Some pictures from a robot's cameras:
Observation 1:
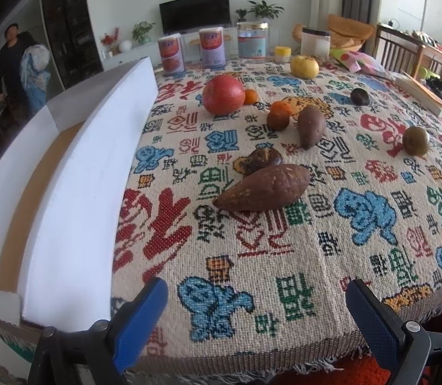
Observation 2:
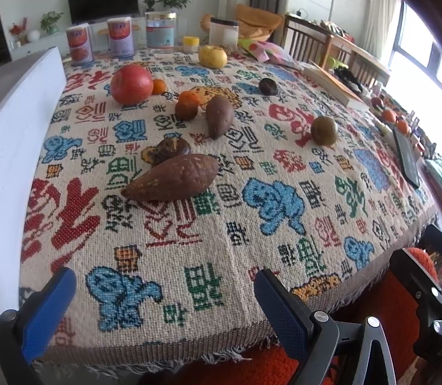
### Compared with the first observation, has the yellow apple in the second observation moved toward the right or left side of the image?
left

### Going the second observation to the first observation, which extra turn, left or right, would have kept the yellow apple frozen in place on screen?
right

